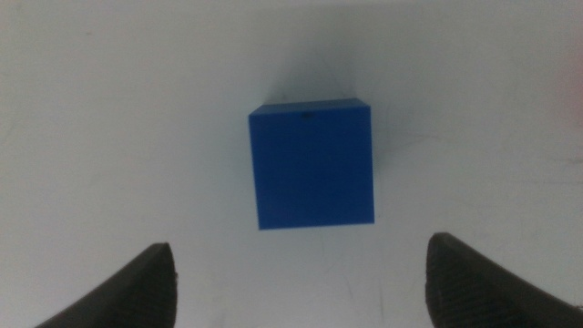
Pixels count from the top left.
Question: How far is the blue cube from my fingertips? (Unit: centimetres) Tell me briefly.
Answer: 5.7 centimeters, roughly.

